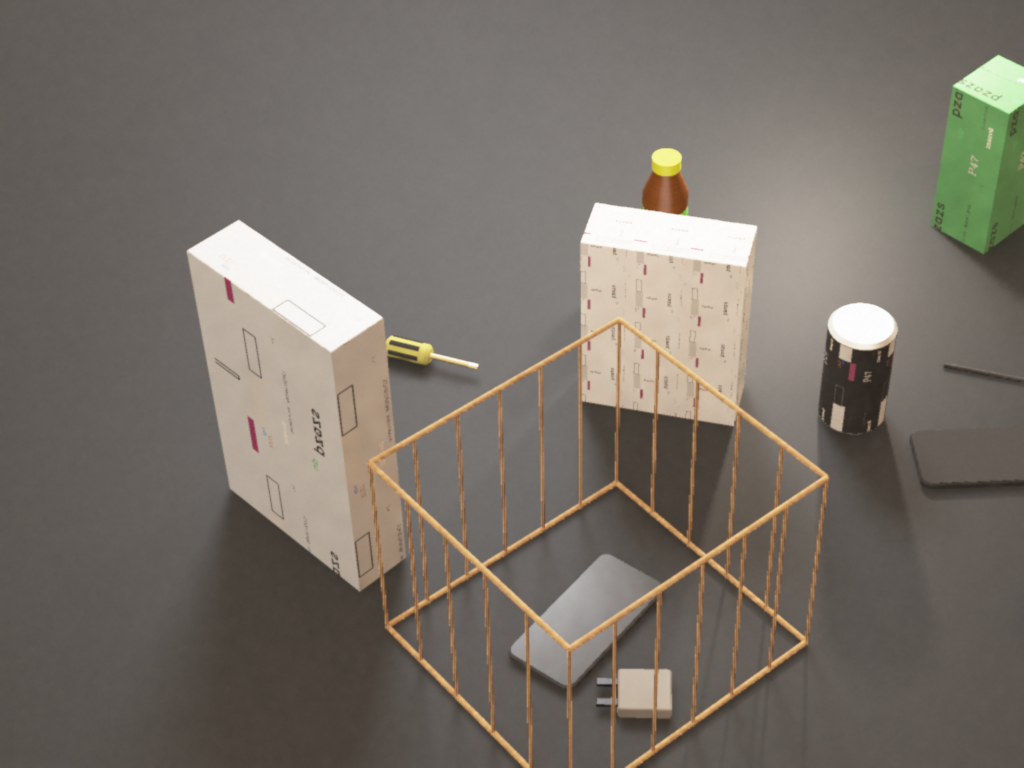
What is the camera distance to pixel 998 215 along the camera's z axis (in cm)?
209.5

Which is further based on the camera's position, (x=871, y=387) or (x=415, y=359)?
(x=415, y=359)

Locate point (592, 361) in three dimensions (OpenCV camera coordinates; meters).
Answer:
(0.080, -0.022, 1.925)

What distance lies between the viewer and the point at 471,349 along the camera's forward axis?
202.8 cm

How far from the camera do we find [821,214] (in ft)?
7.140

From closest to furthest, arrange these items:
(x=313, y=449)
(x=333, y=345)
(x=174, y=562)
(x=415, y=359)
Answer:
(x=333, y=345), (x=313, y=449), (x=174, y=562), (x=415, y=359)

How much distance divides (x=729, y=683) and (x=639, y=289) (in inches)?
15.23

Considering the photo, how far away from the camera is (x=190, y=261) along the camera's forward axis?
5.539ft

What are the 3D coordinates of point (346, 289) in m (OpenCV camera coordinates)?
(-0.180, -0.103, 2.103)

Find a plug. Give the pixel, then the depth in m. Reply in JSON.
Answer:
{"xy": [639, 693], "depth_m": 1.682}

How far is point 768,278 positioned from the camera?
2.099m

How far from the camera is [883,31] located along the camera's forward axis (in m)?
2.439

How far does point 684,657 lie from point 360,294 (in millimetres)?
595

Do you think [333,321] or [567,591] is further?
[567,591]

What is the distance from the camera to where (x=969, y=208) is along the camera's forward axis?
2099 millimetres

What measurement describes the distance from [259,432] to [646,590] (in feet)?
1.255

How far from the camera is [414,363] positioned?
2.009 metres

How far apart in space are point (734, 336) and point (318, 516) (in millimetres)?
432
